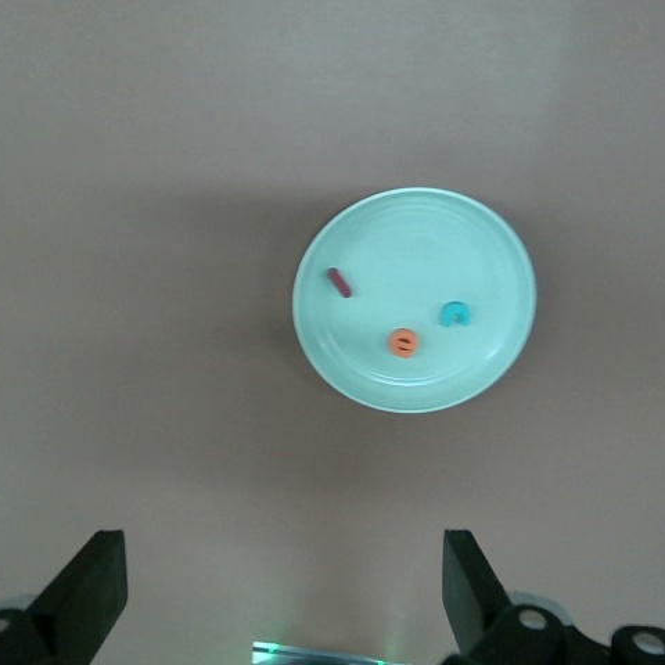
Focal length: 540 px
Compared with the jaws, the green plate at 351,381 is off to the right.
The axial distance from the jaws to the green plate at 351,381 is 32.1 centimetres.
